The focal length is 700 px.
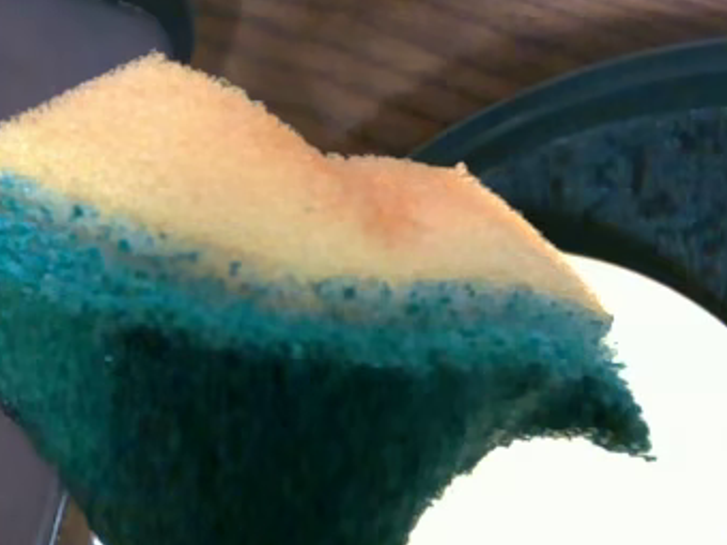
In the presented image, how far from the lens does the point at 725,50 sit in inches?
8.40

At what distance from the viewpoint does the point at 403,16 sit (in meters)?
0.21

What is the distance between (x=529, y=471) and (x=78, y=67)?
18.0cm

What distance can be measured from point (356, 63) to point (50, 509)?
164mm

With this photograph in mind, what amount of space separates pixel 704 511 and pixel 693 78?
12.6 cm

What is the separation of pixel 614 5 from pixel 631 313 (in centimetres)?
9.3

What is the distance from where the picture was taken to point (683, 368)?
21.7 cm

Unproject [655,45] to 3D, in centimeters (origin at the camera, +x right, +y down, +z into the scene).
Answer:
(8.6, -6.8, 22.5)

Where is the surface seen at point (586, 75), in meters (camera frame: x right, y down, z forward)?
(0.061, -0.055, 0.207)

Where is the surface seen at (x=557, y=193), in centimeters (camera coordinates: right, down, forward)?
(5.5, -2.3, 21.6)

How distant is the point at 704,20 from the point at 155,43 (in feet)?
0.54

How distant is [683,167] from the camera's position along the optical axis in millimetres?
223

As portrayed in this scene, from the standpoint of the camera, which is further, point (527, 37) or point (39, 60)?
point (527, 37)

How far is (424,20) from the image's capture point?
0.700 ft

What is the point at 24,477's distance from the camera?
7.77 inches

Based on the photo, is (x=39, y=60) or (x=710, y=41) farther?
(x=710, y=41)

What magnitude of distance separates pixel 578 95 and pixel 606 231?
1.63 inches

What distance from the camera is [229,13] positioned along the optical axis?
8.01 inches

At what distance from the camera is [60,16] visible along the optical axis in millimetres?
192

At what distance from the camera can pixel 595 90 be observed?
0.688 ft
